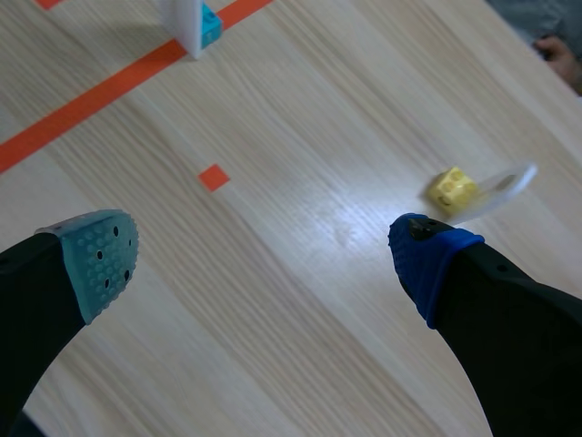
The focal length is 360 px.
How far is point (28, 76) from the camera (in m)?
0.290
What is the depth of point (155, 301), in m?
0.275
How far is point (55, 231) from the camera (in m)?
0.089
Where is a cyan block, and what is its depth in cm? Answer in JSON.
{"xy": [211, 22], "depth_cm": 32.1}
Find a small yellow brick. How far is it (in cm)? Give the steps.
Position in the image: (453, 190)
Edge pixels: (439, 207), (467, 175)
Size in pixels = sqrt((467 - 439)^2 + (207 - 175)^2) = 43 px
Physical size ≈ 4.0 cm
Distance from the camera = focal length * physical size / size in pixels = 360 * 4.0 / 43 = 33.5 cm
